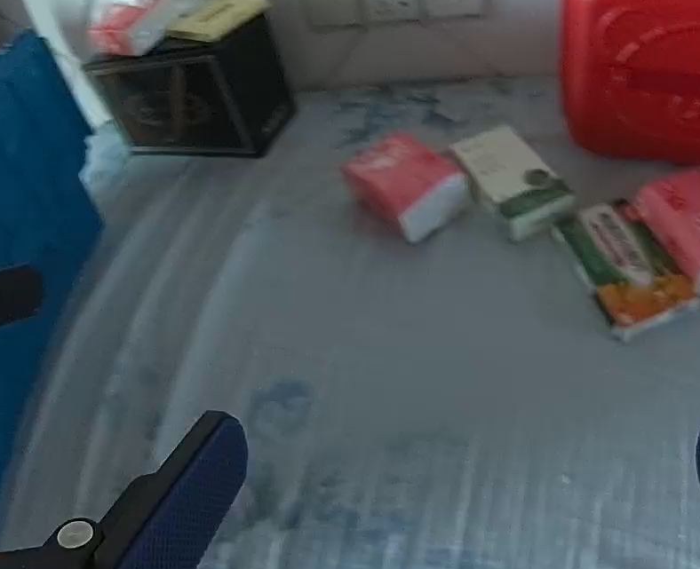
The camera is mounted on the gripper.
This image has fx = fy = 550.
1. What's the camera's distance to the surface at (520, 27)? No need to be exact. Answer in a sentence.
That's 639 millimetres.
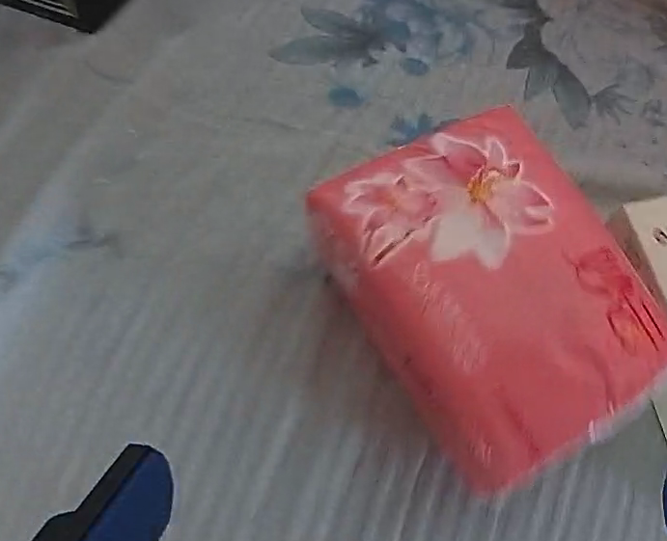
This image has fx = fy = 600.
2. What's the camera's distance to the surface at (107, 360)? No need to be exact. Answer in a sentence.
That's 211 millimetres.
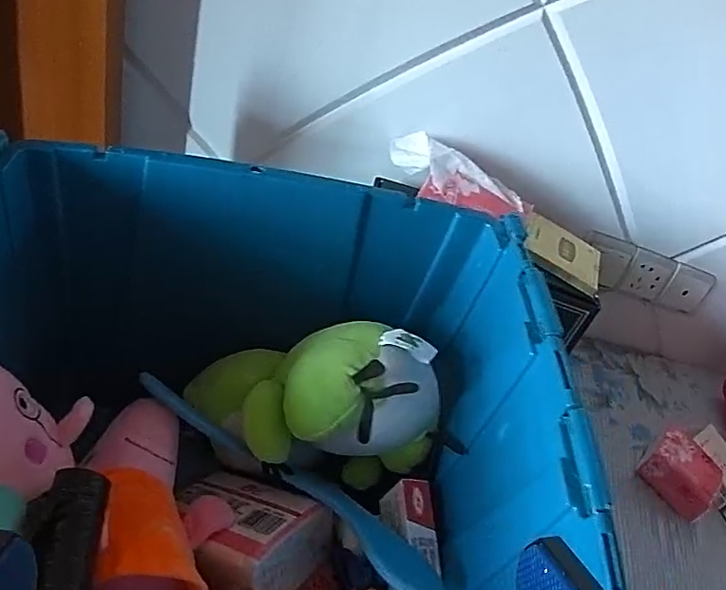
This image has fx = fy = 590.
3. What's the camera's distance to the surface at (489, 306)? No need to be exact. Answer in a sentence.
That's 406 millimetres.
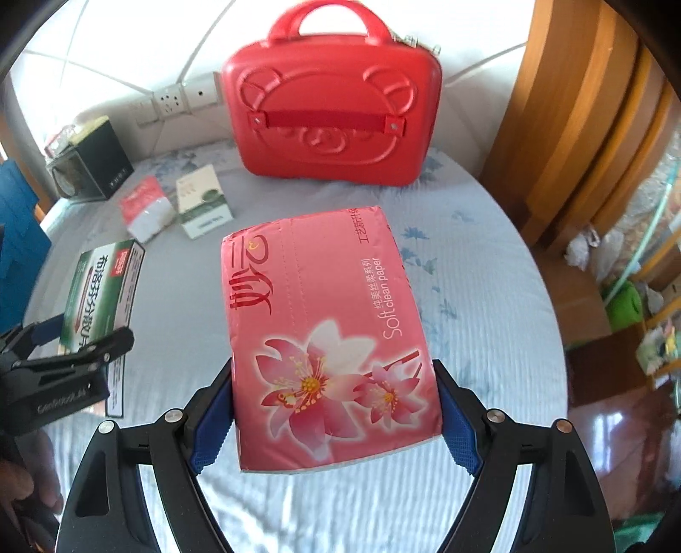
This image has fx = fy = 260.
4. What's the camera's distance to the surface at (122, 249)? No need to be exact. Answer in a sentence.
That's 160 millimetres.
